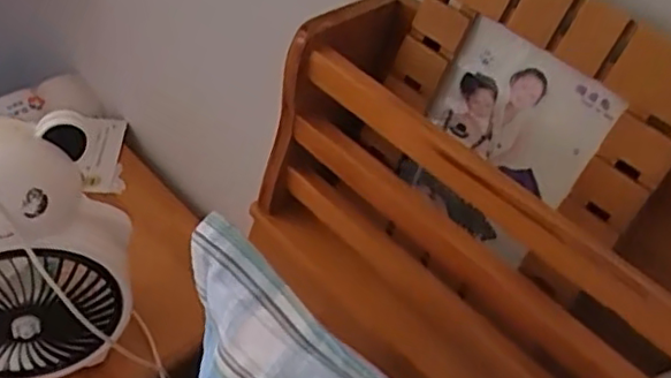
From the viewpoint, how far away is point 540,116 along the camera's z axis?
0.473 metres

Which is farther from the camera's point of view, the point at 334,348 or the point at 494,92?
the point at 494,92

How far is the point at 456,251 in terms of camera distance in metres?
0.462

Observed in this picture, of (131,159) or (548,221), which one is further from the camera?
(131,159)

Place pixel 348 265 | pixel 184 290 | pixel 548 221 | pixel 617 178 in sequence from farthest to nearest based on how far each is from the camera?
pixel 184 290 > pixel 348 265 > pixel 617 178 > pixel 548 221

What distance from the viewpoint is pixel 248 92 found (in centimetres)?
91.9

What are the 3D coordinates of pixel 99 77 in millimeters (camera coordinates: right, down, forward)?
(-357, -168, 1041)

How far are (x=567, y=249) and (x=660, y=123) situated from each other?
0.319 ft

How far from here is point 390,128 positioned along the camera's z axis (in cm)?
45.2

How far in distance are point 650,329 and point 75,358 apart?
570mm

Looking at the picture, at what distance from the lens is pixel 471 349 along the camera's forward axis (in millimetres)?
484

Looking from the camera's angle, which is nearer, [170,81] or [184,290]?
[184,290]

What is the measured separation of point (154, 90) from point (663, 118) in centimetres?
74.0

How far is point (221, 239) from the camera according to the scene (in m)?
0.433

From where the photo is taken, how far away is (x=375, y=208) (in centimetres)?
50.2

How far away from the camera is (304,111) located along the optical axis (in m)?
0.507

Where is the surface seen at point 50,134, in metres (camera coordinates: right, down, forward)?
(-0.253, -0.048, 0.609)

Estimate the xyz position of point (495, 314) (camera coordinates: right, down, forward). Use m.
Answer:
(0.102, 0.080, 0.471)

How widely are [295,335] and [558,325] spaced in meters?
0.152

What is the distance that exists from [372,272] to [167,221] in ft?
1.573

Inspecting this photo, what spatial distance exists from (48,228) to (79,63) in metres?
0.499

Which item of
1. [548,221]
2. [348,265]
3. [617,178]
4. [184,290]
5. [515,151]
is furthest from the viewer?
[184,290]

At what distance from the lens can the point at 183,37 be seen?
2.991 feet
